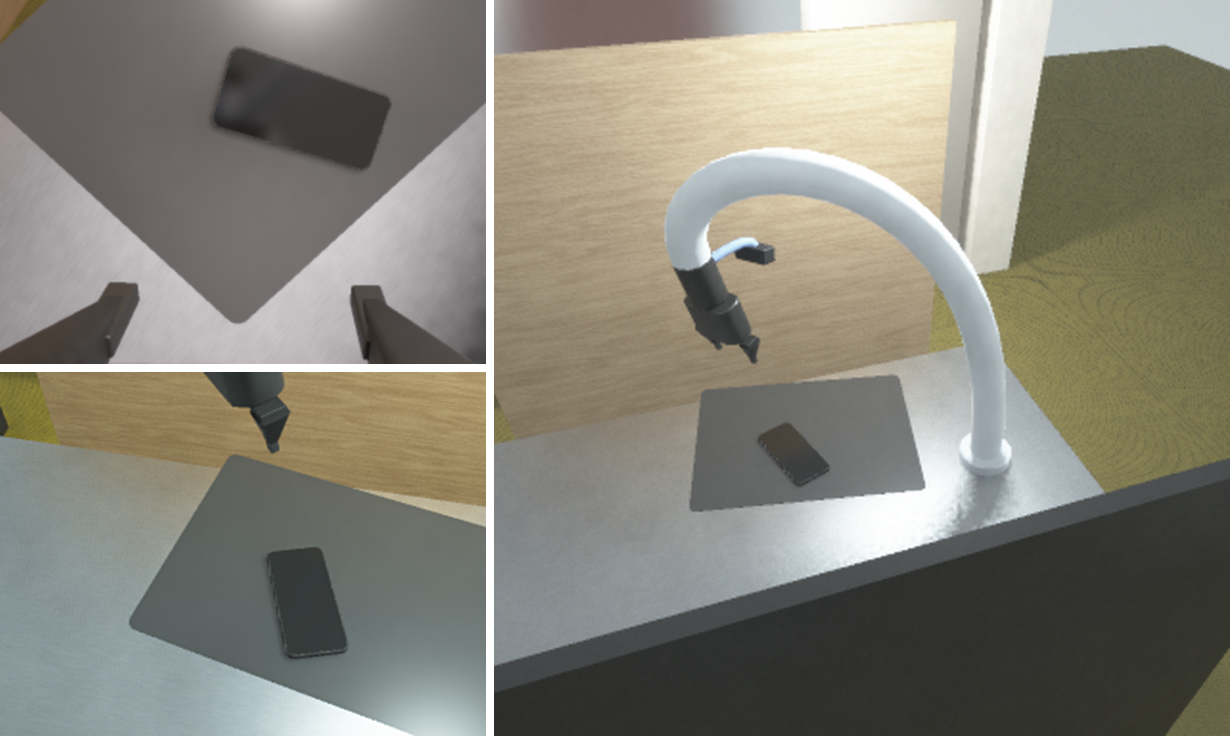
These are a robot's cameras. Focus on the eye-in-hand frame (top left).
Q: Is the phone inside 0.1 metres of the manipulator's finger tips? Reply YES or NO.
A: NO
